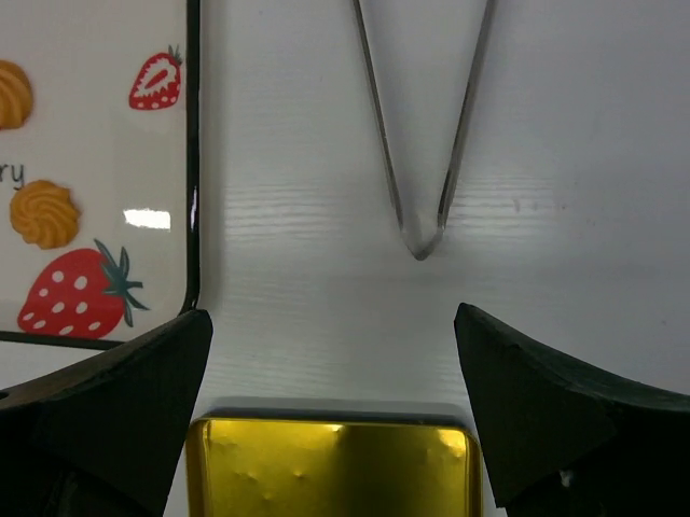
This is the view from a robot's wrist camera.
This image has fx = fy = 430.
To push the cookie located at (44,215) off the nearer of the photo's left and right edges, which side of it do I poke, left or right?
right

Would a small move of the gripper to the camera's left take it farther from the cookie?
no

